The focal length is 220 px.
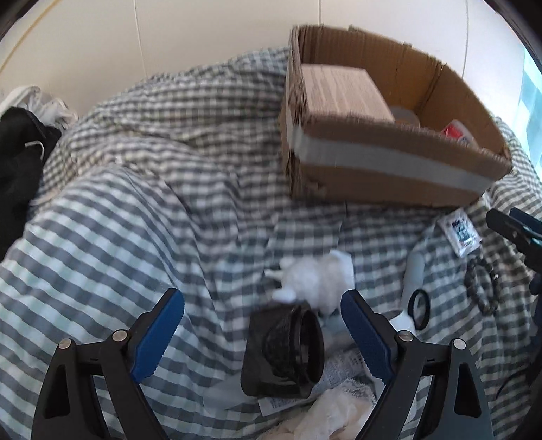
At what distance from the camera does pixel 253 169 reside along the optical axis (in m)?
0.282

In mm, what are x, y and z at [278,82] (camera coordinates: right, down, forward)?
(15, -233, 312)

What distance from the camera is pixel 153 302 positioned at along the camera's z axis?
5.12 inches

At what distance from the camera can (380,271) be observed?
0.194 meters

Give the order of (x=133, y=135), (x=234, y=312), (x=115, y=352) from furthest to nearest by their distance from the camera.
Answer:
1. (x=133, y=135)
2. (x=234, y=312)
3. (x=115, y=352)

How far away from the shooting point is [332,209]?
0.256 meters

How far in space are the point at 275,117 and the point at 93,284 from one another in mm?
348

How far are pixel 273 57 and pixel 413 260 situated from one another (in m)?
0.371

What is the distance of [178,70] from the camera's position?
1.222 ft

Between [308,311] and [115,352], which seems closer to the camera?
[115,352]

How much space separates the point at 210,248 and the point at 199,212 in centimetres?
4.7

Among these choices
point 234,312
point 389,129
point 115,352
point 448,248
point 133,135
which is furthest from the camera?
point 133,135

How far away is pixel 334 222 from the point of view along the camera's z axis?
236 mm

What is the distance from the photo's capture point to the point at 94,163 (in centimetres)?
23.2

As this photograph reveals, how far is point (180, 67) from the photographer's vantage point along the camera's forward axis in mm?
368

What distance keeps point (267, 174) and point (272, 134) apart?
87 millimetres

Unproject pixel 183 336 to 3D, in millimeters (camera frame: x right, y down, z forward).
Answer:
(-63, 84, 132)

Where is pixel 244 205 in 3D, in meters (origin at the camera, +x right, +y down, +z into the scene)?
(-0.031, -0.018, 0.257)

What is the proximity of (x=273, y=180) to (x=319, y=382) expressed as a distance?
0.747ft

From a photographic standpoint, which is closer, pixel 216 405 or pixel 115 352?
pixel 115 352

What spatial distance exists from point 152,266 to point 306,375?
0.440ft

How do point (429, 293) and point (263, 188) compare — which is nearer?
point (429, 293)

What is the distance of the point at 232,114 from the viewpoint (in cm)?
32.2
